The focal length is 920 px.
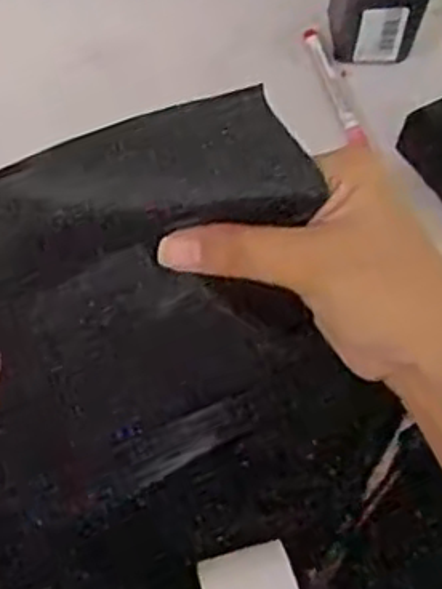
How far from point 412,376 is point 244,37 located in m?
0.373

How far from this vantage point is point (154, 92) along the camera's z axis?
0.614 meters

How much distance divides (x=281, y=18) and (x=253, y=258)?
378mm

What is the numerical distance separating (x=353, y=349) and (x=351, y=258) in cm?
4.4

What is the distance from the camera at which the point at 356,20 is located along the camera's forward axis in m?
0.609

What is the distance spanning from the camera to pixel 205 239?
32.4 centimetres

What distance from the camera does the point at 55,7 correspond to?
2.109ft

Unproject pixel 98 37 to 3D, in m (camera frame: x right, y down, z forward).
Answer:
(-0.087, -0.184, 0.637)

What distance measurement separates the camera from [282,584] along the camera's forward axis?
489 mm

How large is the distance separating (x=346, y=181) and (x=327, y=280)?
3.8cm

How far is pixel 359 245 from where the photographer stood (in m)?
0.324

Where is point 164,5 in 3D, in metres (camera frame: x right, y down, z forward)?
(-0.042, -0.214, 0.660)

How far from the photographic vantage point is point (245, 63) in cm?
63.1

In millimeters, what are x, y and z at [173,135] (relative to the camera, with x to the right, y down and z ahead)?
(-18, -62, 352)

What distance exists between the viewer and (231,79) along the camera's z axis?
628 millimetres

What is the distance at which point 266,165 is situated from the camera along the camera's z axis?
33.8 centimetres
